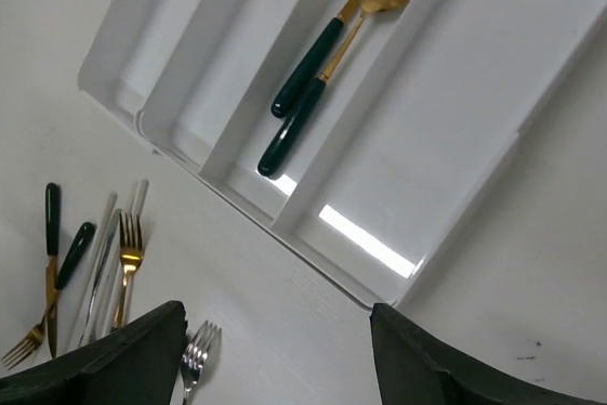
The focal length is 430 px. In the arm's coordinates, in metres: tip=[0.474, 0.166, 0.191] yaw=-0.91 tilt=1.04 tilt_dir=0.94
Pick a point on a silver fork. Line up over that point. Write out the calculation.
Silver fork: pixel (208, 336)
Spot straight below the gripper: (388, 306)
Offset right in the picture ≈ -0.158 m
Offset up in the picture ≈ -0.027 m
Picture right, in the arm's axes = (cos(yaw), sin(yaw)) = (cos(-0.91), sin(-0.91)) = (0.614, -0.790)
Picture up, in the arm's axes = (-sin(yaw), cos(yaw)) = (0.790, 0.614)
Move = offset right × picture right + offset up × picture up = -0.158 × (0.614, -0.790) + (-0.027) × (0.790, 0.614) = (-0.118, 0.108) m
New position = tip + move = (0.474, 0.166) + (-0.118, 0.108) = (0.356, 0.274) m
Distance to move = √((-0.118)² + 0.108²) = 0.160 m
Lined up already (within 0.02 m)? 0.160 ≥ 0.02, so no
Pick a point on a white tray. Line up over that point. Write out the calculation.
White tray: pixel (433, 98)
Spot straight below the gripper: (388, 306)
Offset right in the picture ≈ 0.036 m
Offset up in the picture ≈ 0.143 m
Picture right, in the arm's axes = (cos(yaw), sin(yaw)) = (cos(-0.91), sin(-0.91)) = (0.614, -0.790)
Picture up, in the arm's axes = (-sin(yaw), cos(yaw)) = (0.790, 0.614)
Move = offset right × picture right + offset up × picture up = 0.036 × (0.614, -0.790) + 0.143 × (0.790, 0.614) = (0.135, 0.059) m
New position = tip + move = (0.474, 0.166) + (0.135, 0.059) = (0.609, 0.225) m
Distance to move = √(0.135² + 0.059²) = 0.147 m
Lined up already (within 0.02 m)? 0.147 ≥ 0.02, so no
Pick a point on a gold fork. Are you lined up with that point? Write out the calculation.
Gold fork: pixel (130, 227)
Spot straight below the gripper: (388, 306)
Offset right in the picture ≈ -0.248 m
Offset up in the picture ≈ 0.074 m
Picture right, in the arm's axes = (cos(yaw), sin(yaw)) = (cos(-0.91), sin(-0.91)) = (0.614, -0.790)
Picture up, in the arm's axes = (-sin(yaw), cos(yaw)) = (0.790, 0.614)
Move = offset right × picture right + offset up × picture up = -0.248 × (0.614, -0.790) + 0.074 × (0.790, 0.614) = (-0.094, 0.241) m
New position = tip + move = (0.474, 0.166) + (-0.094, 0.241) = (0.380, 0.407) m
Distance to move = √((-0.094)² + 0.241²) = 0.259 m
Lined up (within 0.02 m)? 0.259 ≥ 0.02, so no
